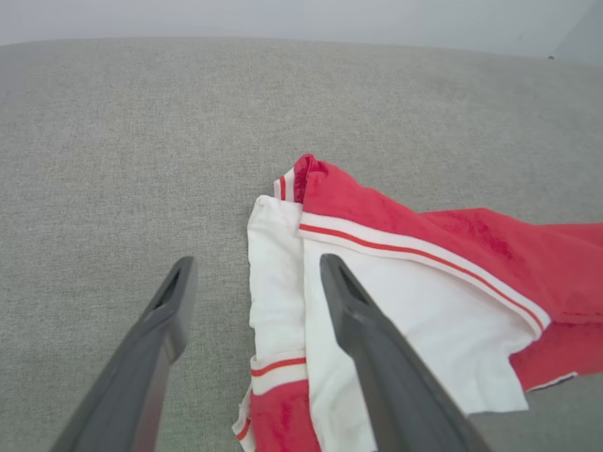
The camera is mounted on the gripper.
Straight-line distance, the spot at pixel (222,401) to the spot at (426,314) (inches)?
5.1
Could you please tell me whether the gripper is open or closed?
The gripper is open.
How far does the camera sit from the spot at pixel (299,198) (inches)?
8.2
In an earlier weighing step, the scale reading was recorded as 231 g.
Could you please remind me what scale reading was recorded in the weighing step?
The recorded scale reading was 231 g.
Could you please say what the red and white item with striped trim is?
A piece of fabric or clothing
What depth does the camera see the spot at (426,314) at (inches)?
7.7
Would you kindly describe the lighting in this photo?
Bright and fairly even
